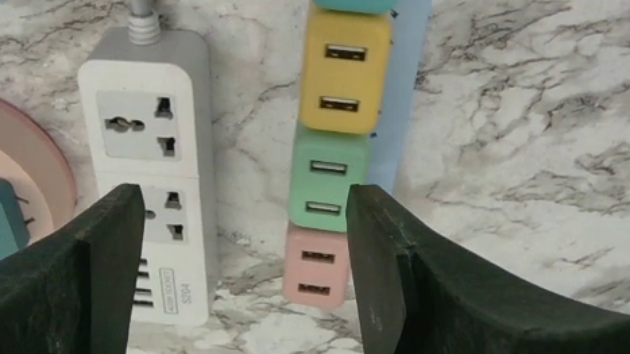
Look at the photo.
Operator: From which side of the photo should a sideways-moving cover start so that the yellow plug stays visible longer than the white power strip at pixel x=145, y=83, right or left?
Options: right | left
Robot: left
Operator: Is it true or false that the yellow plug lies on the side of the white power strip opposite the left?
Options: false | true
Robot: true
